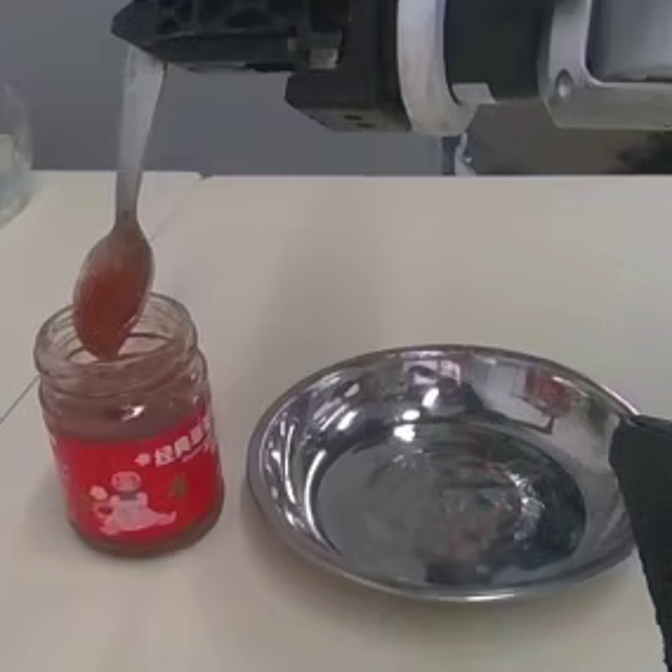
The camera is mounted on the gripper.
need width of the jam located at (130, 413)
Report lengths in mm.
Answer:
52 millimetres
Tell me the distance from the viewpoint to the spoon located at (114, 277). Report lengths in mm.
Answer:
279 millimetres
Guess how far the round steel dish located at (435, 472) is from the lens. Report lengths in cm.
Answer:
34.0 centimetres
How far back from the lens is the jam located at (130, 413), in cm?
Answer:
28.9 centimetres
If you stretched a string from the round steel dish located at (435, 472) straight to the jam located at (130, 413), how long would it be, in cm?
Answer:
12.0 centimetres
